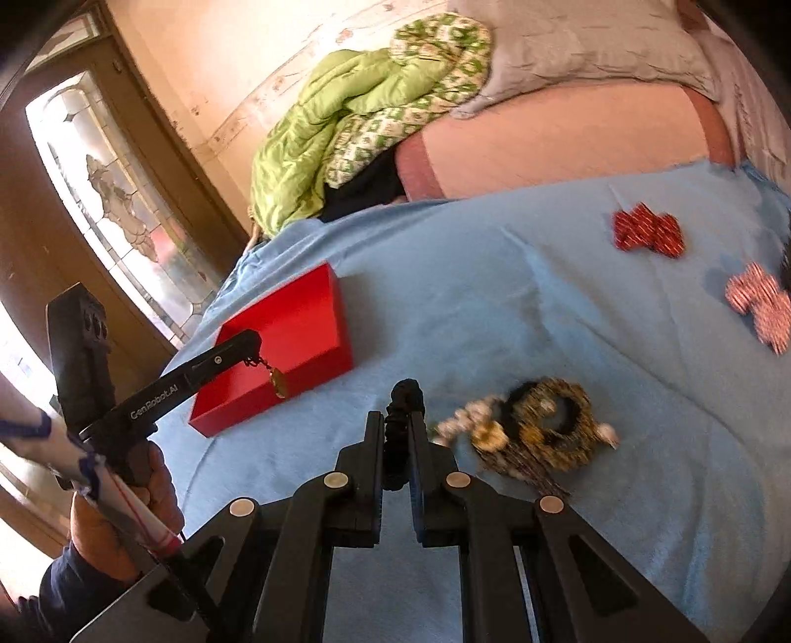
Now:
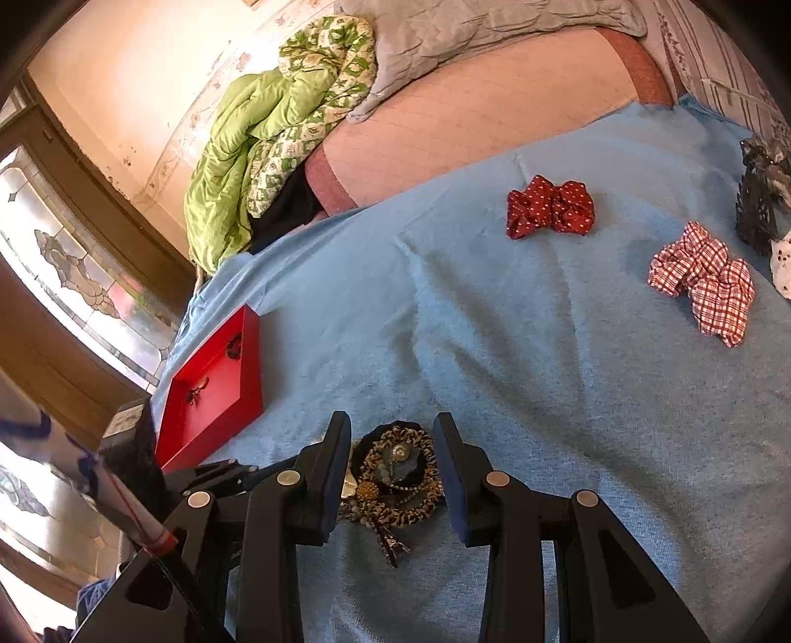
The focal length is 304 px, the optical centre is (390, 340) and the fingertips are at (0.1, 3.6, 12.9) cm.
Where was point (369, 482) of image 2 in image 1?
[533, 427]
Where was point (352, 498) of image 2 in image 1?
[498, 451]
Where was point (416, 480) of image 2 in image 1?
[566, 430]
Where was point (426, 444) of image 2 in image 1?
[582, 395]
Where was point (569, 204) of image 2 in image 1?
[667, 230]
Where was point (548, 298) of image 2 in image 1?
[652, 299]
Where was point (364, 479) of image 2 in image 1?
[527, 423]
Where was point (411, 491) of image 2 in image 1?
[565, 439]
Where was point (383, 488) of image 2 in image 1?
[544, 435]
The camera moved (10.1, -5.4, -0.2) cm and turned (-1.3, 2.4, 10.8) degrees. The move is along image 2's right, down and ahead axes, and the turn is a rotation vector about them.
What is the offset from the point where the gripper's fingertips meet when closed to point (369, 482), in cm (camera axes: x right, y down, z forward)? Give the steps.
Same point in image 1: (533, 427)
Lens distortion: too large to triangulate
Depth by eye ≈ 17.2 cm
Right of the camera ≈ -1.3 cm
Down from the camera ≈ 8.7 cm
Offset = (right, down, depth) - fingertips = (-1.3, 8.7, 17.2) - (0.1, 3.6, 12.9) = (-1.4, 5.1, 4.3) cm
Between the fingers? no
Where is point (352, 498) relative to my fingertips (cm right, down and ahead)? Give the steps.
Same point in image 1: (498, 451)
Lens distortion: too large to triangulate
Depth by eye ≈ 18.4 cm
Right of the camera ≈ -2.6 cm
Down from the camera ≈ 10.7 cm
Offset = (right, down, depth) - fingertips = (-2.6, 10.7, 18.4) - (0.1, 3.6, 12.9) = (-2.7, 7.1, 5.5) cm
Between the fingers? no
